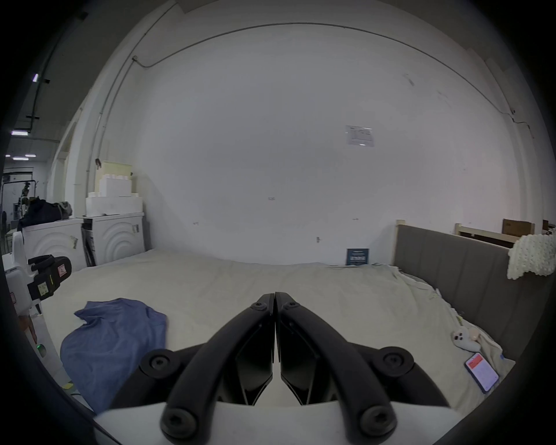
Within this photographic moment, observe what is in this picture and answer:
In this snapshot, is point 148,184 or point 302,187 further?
point 148,184

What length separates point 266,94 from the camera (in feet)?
3.607

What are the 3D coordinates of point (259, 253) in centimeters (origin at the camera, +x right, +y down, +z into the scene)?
(-14.5, 23.5, 122.9)

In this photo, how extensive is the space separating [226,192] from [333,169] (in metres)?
0.825

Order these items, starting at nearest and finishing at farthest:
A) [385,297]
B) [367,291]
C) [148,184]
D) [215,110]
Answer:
[385,297]
[367,291]
[215,110]
[148,184]

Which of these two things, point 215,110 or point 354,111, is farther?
point 215,110

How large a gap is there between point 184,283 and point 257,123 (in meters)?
1.210

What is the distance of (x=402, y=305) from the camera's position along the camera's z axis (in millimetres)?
506

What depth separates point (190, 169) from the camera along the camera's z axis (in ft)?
4.074

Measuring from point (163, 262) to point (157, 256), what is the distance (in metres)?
0.168

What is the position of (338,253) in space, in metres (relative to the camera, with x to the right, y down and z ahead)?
(0.447, 0.230, 1.157)

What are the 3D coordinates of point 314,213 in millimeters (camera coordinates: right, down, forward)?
(258, -66, 1155)

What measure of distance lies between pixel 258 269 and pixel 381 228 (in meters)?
0.957

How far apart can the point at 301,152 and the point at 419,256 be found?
1.033m

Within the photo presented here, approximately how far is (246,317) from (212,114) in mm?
1585

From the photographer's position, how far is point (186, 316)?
0.483 metres

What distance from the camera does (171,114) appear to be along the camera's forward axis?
3.986 ft

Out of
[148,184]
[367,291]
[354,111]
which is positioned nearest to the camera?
[367,291]

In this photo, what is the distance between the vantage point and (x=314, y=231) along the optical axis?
3.827 ft

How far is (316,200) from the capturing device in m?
1.145

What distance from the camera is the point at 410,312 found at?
445 mm

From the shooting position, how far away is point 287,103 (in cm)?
109.2

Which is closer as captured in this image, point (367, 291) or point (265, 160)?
point (367, 291)
